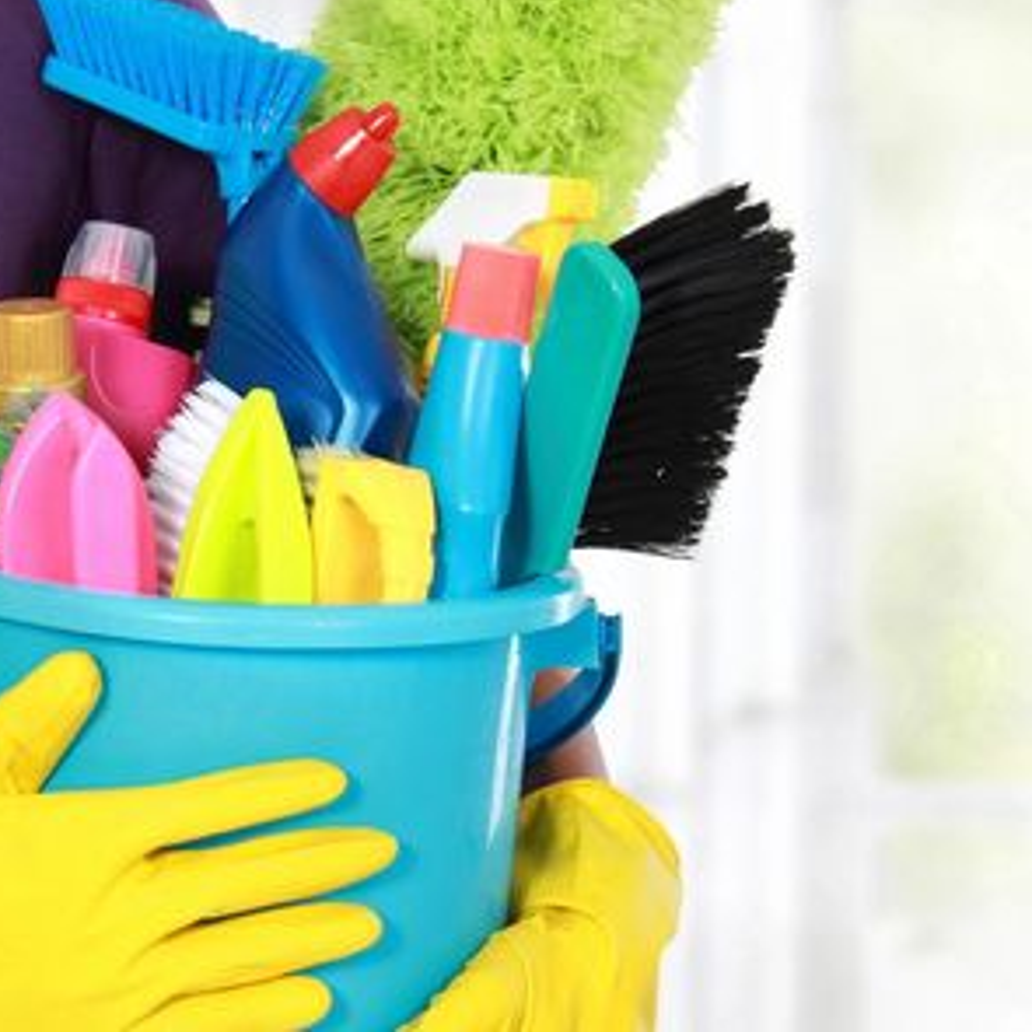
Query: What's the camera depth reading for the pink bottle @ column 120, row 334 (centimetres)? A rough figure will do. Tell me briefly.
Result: I'd estimate 128 cm.
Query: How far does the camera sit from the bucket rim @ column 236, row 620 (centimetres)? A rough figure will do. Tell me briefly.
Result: That's 109 cm.
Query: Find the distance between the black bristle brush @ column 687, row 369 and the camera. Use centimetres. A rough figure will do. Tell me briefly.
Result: That's 130 cm.
